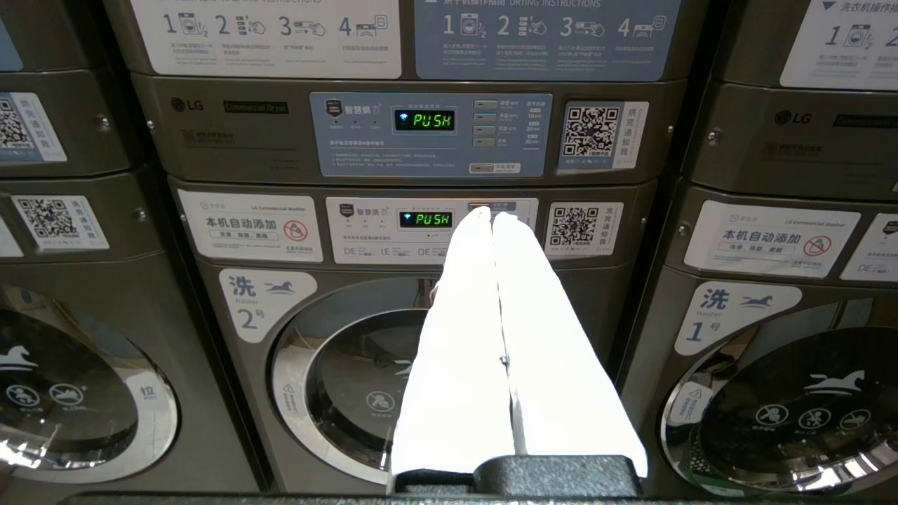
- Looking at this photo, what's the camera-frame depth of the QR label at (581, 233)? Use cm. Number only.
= 65.4
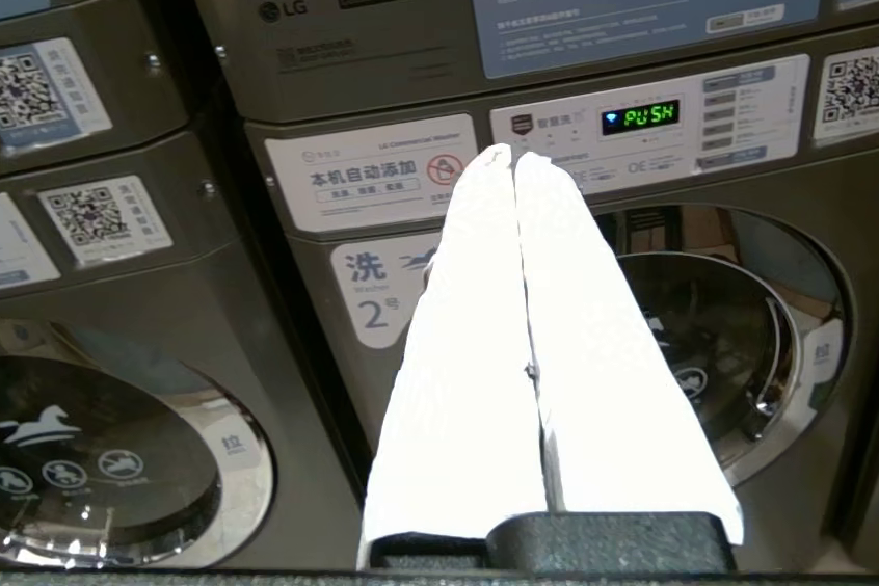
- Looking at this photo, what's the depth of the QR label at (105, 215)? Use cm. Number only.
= 65.9
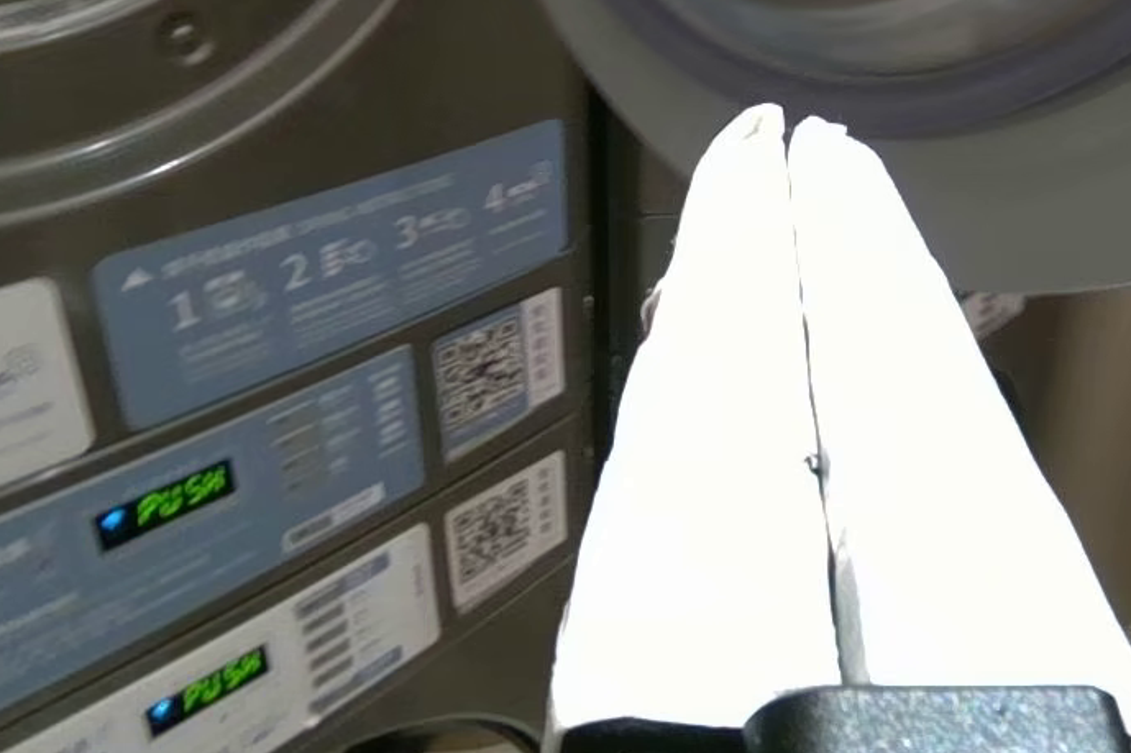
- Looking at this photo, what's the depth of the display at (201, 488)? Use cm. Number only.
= 56.5
